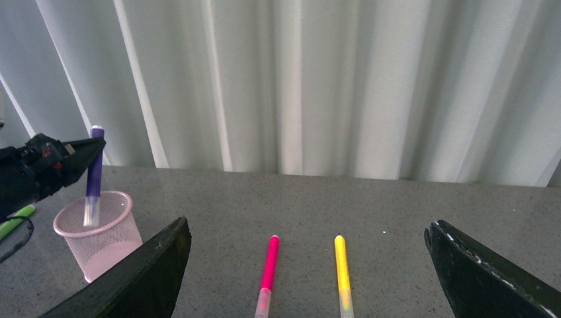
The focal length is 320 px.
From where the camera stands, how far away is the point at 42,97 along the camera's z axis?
2.076ft

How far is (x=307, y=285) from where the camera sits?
0.40 meters

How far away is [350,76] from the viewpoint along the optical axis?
1.820 feet

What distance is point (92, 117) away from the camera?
2.034ft

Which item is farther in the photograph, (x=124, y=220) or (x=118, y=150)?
(x=118, y=150)

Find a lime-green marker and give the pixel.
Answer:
(14, 220)

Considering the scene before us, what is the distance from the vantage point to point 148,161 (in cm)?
71.8

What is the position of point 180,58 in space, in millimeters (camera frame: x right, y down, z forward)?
(-185, -184, 574)

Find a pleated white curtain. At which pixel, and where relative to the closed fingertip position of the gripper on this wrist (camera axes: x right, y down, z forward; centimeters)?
(318, 87), offset (5.7, -14.8, 45.2)

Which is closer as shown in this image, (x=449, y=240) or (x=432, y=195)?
(x=449, y=240)

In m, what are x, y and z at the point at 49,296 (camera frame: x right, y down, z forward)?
(-0.301, 0.178, 0.389)

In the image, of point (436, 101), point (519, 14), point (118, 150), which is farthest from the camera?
point (118, 150)

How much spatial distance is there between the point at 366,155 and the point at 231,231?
0.30 meters

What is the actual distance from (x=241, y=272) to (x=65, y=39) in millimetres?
503

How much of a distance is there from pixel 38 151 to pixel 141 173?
0.38 meters

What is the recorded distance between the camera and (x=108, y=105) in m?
0.63

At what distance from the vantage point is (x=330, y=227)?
0.50 m

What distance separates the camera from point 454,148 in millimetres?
578

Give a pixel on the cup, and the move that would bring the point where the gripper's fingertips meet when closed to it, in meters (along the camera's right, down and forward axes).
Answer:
(100, 233), offset (-0.203, 0.057, 0.229)

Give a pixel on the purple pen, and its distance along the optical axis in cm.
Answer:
(92, 173), 36.7 cm

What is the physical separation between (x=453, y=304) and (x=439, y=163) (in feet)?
1.93
